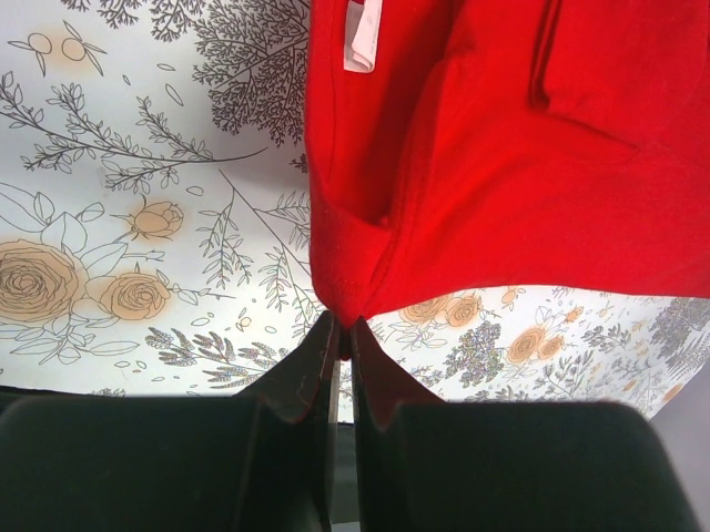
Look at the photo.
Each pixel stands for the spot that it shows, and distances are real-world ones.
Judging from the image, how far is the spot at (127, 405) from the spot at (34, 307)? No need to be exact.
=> about 186 millimetres
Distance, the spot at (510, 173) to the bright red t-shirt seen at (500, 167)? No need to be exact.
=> about 10 millimetres
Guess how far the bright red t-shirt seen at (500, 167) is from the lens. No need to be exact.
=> about 233 millimetres
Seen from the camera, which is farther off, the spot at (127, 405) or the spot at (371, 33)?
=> the spot at (371, 33)
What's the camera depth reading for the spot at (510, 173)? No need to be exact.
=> about 239 millimetres
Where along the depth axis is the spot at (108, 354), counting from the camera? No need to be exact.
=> about 207 millimetres
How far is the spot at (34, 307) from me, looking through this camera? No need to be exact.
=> about 180 millimetres
